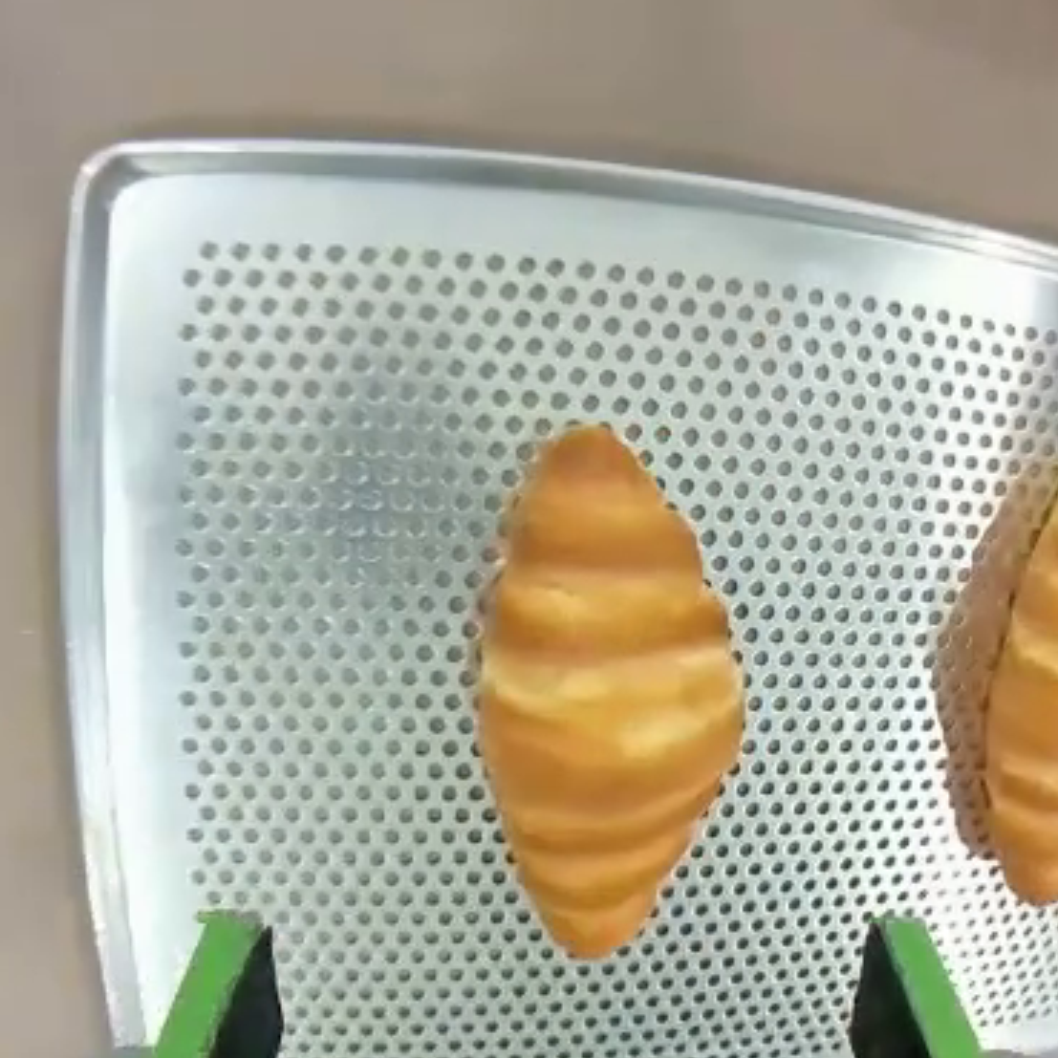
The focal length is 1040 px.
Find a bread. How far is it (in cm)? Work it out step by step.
Pixel: (612, 683)
Opposite edges: (480, 692), (741, 692)
Span in pixels = 741 - 480 = 261 px
Actual span ≈ 6.5 cm
Depth = focal length · actual span / span in pixels = 1040 · 6.5 / 261 = 25.9 cm
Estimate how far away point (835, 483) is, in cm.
28.8
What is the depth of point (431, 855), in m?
0.301
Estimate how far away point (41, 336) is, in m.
0.238
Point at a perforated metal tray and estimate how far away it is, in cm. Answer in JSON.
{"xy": [325, 351], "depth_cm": 25.3}
